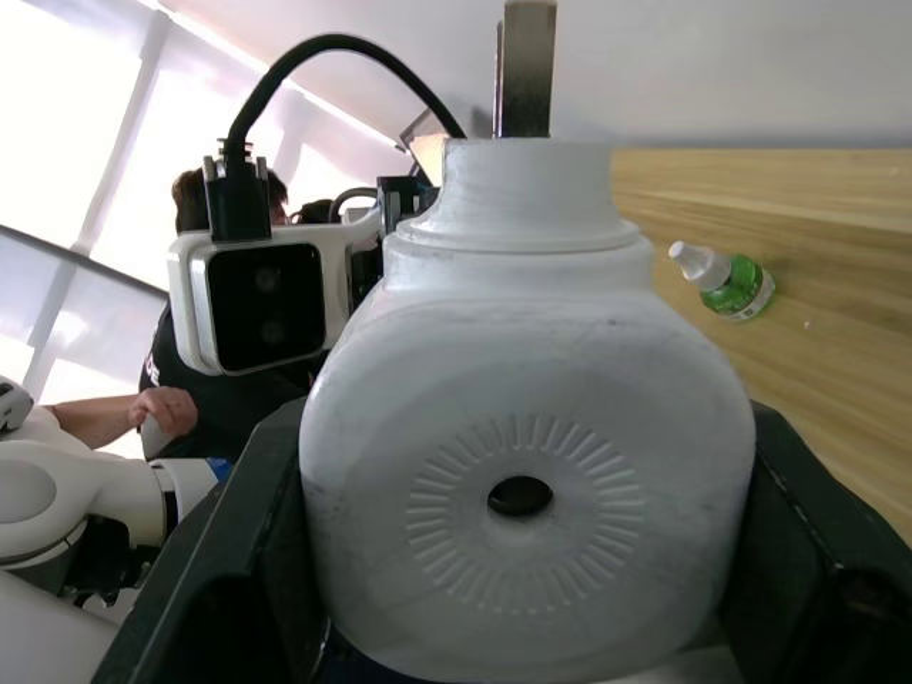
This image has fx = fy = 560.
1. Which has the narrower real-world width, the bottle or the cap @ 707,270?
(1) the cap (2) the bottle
1
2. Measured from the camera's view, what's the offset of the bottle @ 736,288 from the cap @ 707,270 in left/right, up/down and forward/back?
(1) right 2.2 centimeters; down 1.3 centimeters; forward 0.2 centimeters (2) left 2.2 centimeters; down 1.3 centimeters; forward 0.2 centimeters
1
